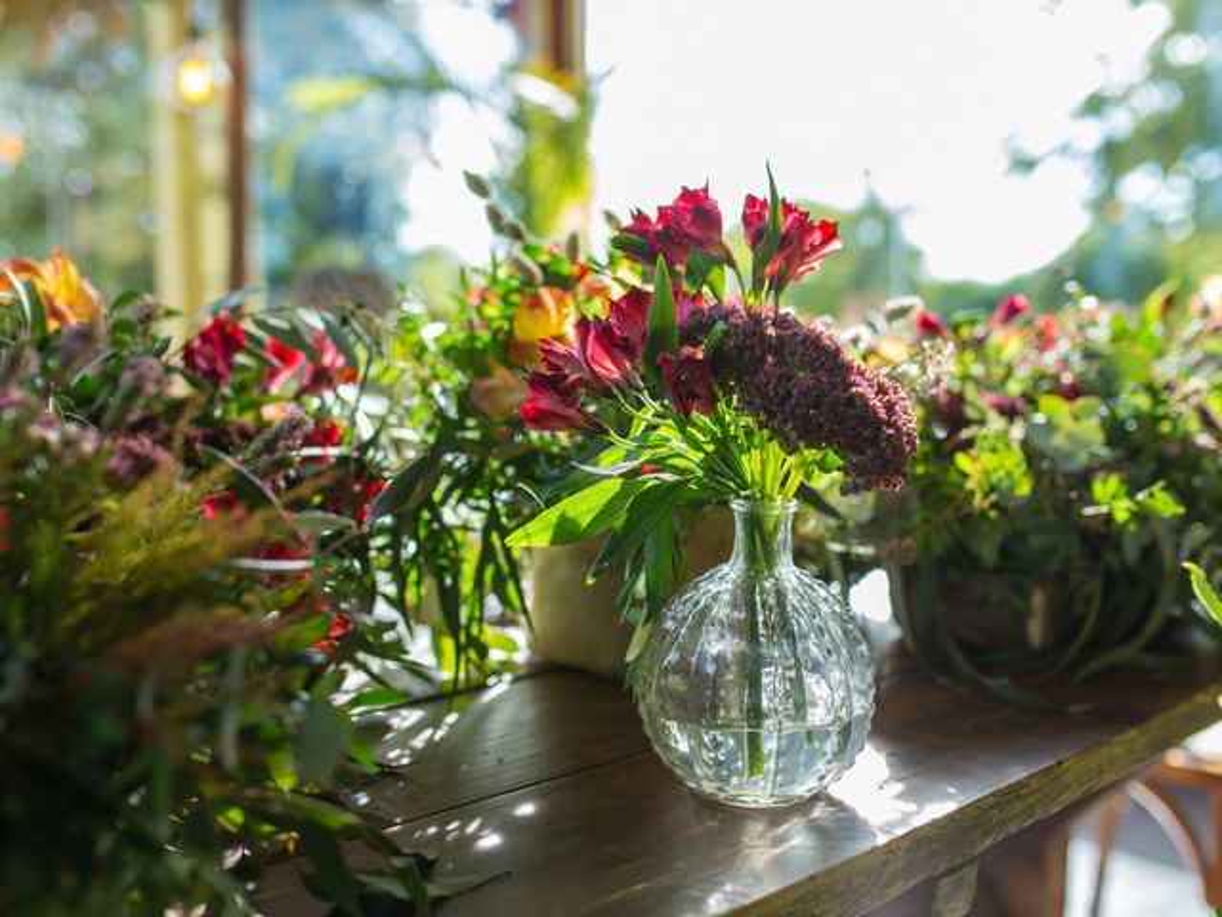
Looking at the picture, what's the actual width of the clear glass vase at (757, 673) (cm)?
9.4 centimeters.
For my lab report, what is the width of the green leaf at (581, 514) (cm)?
1.8 centimeters.
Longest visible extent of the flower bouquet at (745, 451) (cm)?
24.4 centimeters.
